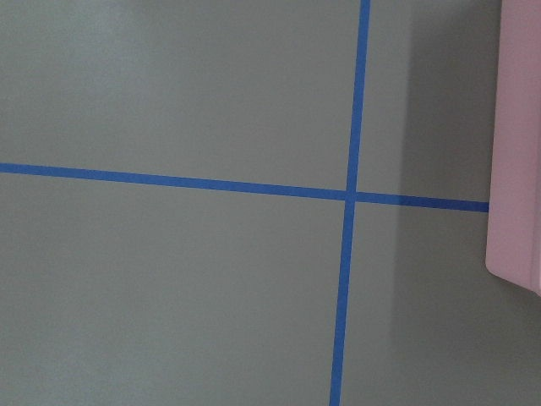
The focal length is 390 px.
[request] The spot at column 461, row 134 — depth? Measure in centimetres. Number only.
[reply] 39
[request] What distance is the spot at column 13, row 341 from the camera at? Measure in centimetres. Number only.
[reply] 40
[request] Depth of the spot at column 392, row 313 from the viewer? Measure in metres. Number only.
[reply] 0.38
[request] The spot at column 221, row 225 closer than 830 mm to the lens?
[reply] Yes
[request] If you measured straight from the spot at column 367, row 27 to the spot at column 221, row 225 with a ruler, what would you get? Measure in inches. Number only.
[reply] 10
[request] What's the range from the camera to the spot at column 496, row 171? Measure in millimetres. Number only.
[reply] 369
